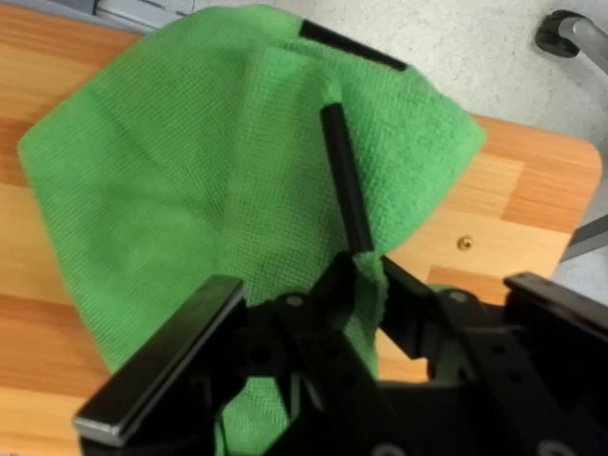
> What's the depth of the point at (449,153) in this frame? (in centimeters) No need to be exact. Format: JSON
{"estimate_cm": 17}
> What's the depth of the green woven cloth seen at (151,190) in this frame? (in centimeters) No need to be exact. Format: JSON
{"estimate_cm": 20}
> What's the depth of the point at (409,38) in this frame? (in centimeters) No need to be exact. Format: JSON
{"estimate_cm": 78}
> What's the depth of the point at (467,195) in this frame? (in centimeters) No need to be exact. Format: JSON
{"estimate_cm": 23}
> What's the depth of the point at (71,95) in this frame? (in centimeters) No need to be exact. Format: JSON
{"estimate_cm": 19}
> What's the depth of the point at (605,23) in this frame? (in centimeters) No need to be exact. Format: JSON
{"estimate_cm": 79}
